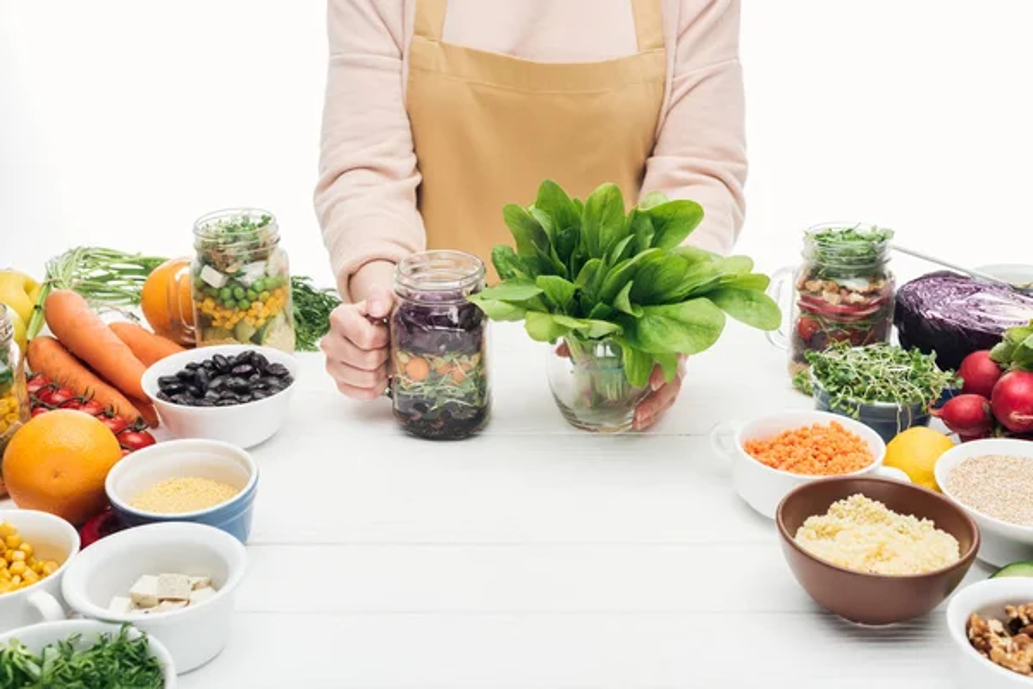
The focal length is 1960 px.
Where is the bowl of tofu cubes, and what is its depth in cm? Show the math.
Position in the image: (162, 586)
Endpoints: (68, 569), (233, 596)
Apparent span = sqrt((233 - 68)**2 + (596 - 569)**2) = 167 px
Actual span ~ 11.2 cm
Distance from the camera = focal length * actual span / apparent span = 1960 * 11.2 / 167 = 131.4 cm
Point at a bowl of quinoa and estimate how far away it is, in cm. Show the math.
Position in the image: (875, 546)
Endpoints: (779, 531), (971, 562)
Apparent span = sqrt((971 - 779)**2 + (562 - 531)**2) = 194 px
Actual span ~ 13.1 cm
Distance from the camera = focal length * actual span / apparent span = 1960 * 13.1 / 194 = 132.4 cm
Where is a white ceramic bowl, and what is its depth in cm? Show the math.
Position in the image: (775, 479)
Endpoints: (718, 455), (885, 448)
Apparent span = sqrt((885 - 718)**2 + (455 - 448)**2) = 167 px
Actual span ~ 12.3 cm
Distance from the camera = focal length * actual span / apparent span = 1960 * 12.3 / 167 = 144.4 cm
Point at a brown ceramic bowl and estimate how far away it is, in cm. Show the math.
Position in the image: (875, 586)
Endpoints: (782, 536), (970, 565)
Apparent span = sqrt((970 - 782)**2 + (565 - 536)**2) = 190 px
Actual span ~ 12.6 cm
Distance from the camera = focal length * actual span / apparent span = 1960 * 12.6 / 190 = 130.0 cm
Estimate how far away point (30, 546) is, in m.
1.333
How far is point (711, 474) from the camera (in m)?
1.519
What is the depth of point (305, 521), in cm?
145.2
